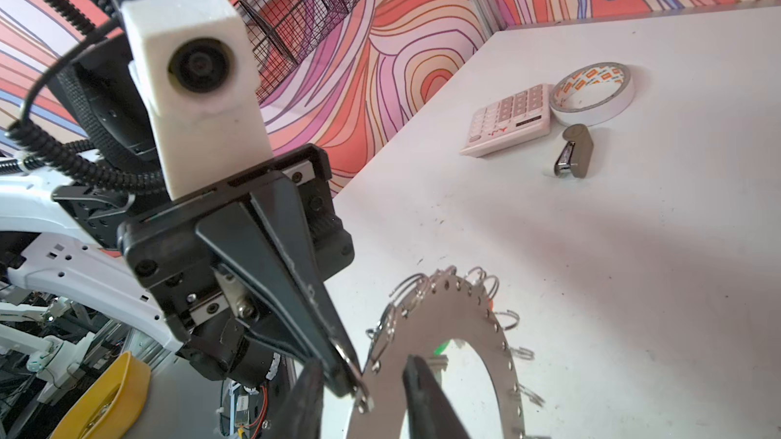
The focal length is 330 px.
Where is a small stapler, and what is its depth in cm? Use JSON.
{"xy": [574, 152], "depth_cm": 37.5}
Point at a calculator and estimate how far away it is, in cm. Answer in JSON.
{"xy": [508, 120], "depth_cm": 48.1}
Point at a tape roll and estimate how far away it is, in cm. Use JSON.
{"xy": [591, 94], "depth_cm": 42.2}
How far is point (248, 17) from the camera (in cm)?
59.1
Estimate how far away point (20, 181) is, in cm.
28.6
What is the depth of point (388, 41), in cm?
72.3
